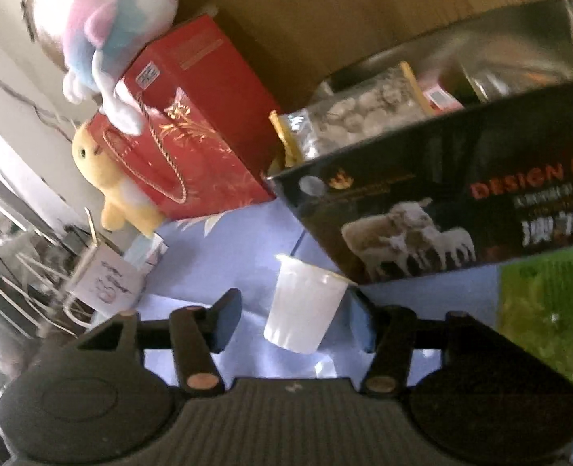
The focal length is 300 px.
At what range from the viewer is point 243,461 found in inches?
1.47

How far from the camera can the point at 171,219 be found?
16.95 inches

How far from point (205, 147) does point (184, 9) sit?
0.638 ft

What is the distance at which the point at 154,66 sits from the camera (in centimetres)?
22.7

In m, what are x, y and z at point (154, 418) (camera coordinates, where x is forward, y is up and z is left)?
(0.044, -0.035, 0.025)

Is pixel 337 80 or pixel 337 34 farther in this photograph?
pixel 337 34

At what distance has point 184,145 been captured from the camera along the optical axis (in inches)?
11.60

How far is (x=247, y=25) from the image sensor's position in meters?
0.285

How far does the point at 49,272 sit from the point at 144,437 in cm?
77.9

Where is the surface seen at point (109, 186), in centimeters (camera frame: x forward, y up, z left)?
(42.0, 7.2, 28.5)

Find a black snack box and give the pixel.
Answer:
(441,206)

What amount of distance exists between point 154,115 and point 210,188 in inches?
4.15

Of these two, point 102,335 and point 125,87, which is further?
point 125,87

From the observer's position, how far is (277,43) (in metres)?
0.297

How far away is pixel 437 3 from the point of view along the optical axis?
199 millimetres

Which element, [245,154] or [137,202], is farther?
[137,202]

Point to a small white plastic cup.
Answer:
(304, 308)

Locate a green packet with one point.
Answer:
[559, 320]

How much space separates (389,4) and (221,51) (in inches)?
7.37

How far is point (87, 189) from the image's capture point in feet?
1.882
